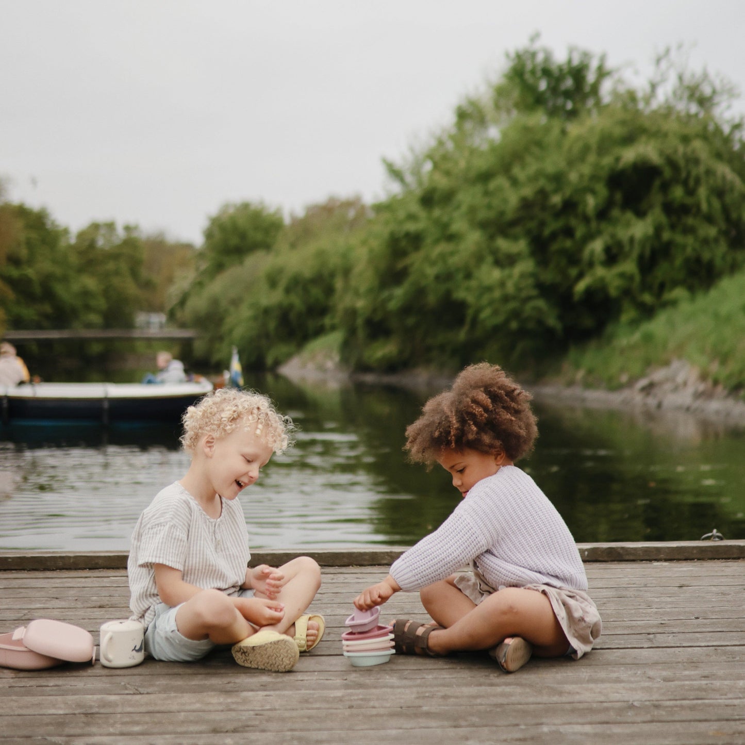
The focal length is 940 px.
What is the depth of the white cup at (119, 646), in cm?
300.2
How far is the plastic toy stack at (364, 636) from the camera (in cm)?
303.5
